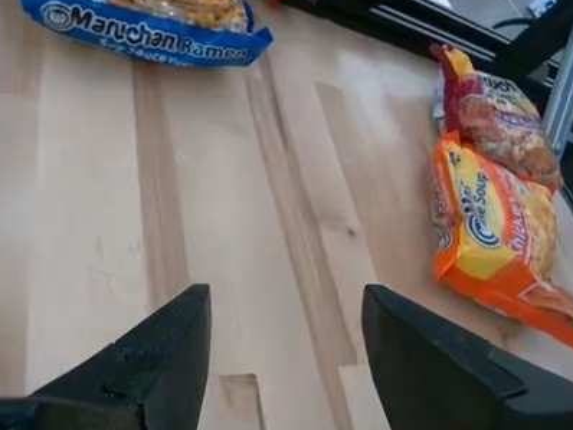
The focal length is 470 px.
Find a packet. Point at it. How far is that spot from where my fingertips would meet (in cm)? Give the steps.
Where the fingertips would meet: pixel (289, 304), depth ≈ 11.0 cm
Packet: pixel (160, 10), depth ≈ 22.6 cm
Ahead = object depth - fingertip depth = 22.6 - 11.0 = 11.6 cm
Right of the fingertips ≈ -5.2 cm
Down from the fingertips ≈ -12.2 cm
Straight-line distance = √(ahead² + right² + down²) = √(11.6² + (-5.2)² + (-12.2)²) = 17.6 cm
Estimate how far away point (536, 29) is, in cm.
44.8
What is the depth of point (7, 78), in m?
0.20
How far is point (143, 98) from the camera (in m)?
0.24
